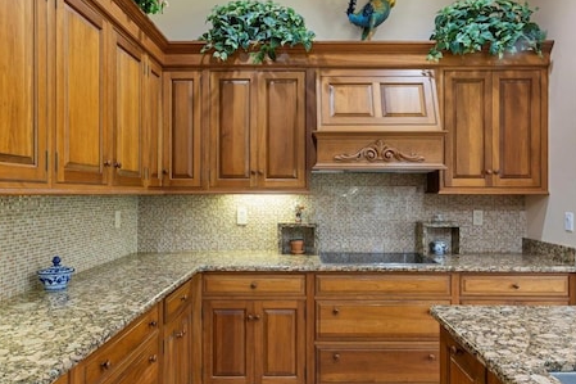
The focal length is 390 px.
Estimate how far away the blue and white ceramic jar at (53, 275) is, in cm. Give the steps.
Edge pixels: (65, 265), (44, 289)
Actual size ≈ 15.5 cm
Apparent size = sqrt((65 - 44)^2 + (289 - 265)^2) = 32 px
Distance = focal length * actual size / apparent size = 390 * 15.5 / 32 = 188.9 cm
